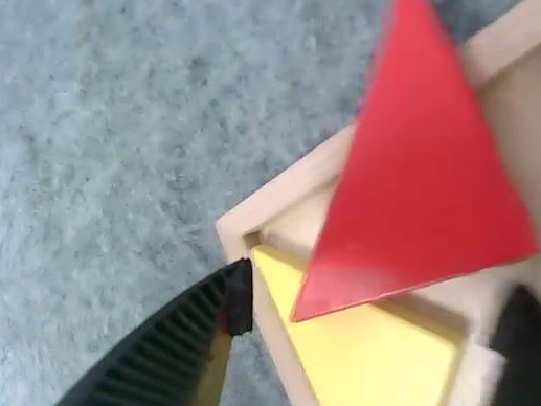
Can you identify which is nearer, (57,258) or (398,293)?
(398,293)

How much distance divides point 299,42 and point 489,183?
73 mm

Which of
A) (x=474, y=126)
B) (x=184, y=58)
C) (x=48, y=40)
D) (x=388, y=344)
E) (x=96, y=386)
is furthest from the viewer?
(x=48, y=40)

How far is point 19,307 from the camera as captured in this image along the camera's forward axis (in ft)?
0.91

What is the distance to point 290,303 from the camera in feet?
0.51

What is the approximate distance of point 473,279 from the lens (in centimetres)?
12.1

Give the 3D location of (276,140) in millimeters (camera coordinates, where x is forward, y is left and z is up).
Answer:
(158, -2, 21)

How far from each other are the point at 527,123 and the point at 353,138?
4.3cm

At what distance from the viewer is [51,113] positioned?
0.24 meters

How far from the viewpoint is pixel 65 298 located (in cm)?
24.9

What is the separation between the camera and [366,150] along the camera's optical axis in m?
0.13

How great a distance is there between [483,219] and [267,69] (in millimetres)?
84

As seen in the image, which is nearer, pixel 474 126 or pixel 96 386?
pixel 96 386

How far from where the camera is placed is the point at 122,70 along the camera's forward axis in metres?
0.20

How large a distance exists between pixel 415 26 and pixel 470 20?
0.048 feet

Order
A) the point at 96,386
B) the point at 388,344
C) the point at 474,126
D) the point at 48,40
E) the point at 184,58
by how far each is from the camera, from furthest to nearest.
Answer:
the point at 48,40, the point at 184,58, the point at 388,344, the point at 474,126, the point at 96,386

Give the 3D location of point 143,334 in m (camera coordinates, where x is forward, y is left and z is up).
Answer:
(0.096, 0.025, -0.026)

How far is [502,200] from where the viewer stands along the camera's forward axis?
111 millimetres

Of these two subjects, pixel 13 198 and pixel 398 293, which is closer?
pixel 398 293

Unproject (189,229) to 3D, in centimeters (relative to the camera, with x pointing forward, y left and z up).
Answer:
(18.9, 3.2, -1.1)

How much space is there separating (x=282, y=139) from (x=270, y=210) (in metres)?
0.02

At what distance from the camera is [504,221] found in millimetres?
111

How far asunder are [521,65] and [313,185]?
64 millimetres
